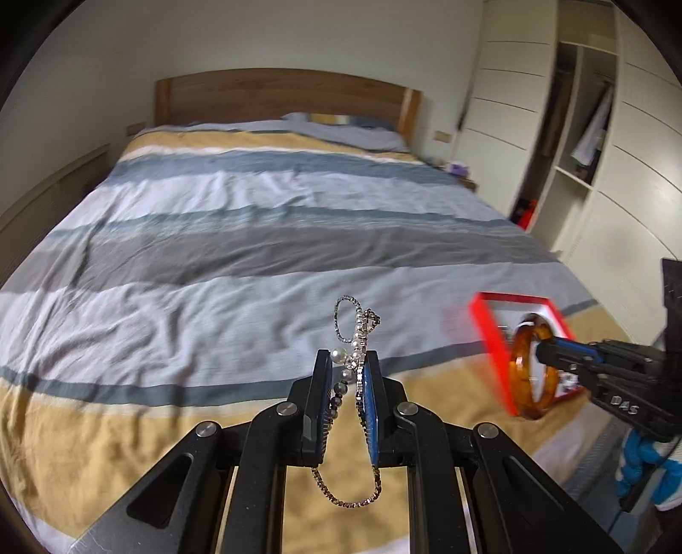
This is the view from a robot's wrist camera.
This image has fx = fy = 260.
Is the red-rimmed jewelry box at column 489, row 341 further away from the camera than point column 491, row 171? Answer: No.
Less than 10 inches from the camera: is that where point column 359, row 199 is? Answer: No.
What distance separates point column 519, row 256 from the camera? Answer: 24.6 inches.
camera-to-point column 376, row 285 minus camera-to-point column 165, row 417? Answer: 8.8 inches.
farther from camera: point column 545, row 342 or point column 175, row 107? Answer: Point column 175, row 107.
